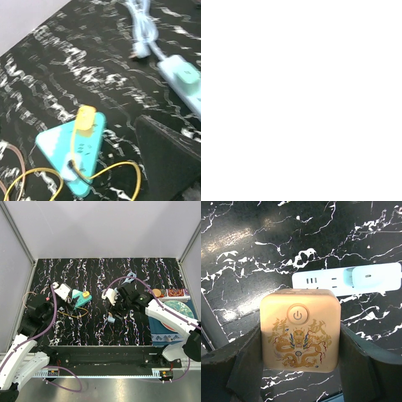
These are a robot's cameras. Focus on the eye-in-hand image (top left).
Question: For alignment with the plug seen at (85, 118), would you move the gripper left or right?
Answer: right

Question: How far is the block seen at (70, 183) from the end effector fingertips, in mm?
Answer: 279

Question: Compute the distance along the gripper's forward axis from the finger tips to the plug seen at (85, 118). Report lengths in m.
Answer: 0.139

